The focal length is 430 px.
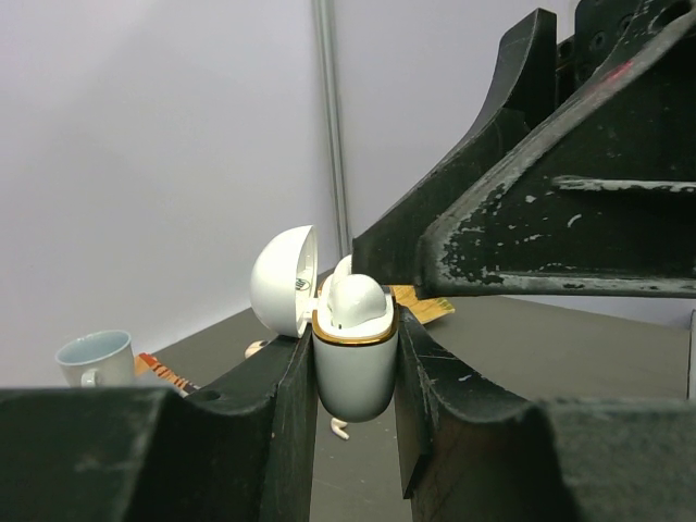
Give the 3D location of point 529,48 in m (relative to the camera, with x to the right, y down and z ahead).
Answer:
(0.061, -0.074, 0.147)

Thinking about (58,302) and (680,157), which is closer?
(680,157)

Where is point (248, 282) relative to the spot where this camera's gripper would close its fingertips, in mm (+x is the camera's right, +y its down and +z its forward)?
(-221, 24, 739)

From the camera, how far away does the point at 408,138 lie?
35.76 inches

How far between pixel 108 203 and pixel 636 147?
71.7cm

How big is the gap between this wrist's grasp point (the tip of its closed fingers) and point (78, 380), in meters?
0.495

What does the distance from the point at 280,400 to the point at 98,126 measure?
70.2cm

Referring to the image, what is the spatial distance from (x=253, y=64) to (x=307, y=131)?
0.187m

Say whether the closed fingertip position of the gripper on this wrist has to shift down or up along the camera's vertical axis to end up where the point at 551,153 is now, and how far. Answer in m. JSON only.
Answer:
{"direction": "up", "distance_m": 0.042}

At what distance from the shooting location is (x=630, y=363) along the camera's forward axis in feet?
1.885

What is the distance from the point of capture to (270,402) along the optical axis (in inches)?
2.80

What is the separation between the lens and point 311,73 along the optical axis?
3.127 ft

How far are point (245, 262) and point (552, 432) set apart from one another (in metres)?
0.877

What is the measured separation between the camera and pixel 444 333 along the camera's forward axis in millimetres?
695

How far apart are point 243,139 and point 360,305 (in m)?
0.800

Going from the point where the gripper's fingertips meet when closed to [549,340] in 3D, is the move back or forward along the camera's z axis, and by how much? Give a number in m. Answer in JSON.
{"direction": "forward", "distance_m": 0.497}

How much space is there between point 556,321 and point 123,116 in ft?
2.518

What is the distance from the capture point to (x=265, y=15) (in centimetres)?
83.6

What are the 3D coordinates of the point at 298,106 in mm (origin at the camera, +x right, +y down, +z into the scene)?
(-122, -344, 936)

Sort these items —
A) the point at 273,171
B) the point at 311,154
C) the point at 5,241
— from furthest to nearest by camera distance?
the point at 311,154, the point at 273,171, the point at 5,241

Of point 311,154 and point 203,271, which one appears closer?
point 203,271

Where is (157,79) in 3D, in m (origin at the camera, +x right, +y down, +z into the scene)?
(-0.321, -0.297, 0.687)

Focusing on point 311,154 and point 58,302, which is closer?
point 58,302

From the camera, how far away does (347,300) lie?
0.354ft

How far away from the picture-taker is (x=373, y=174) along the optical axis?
992 mm

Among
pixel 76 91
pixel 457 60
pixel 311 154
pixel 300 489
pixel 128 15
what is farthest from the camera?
pixel 311 154

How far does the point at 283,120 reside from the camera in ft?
2.976
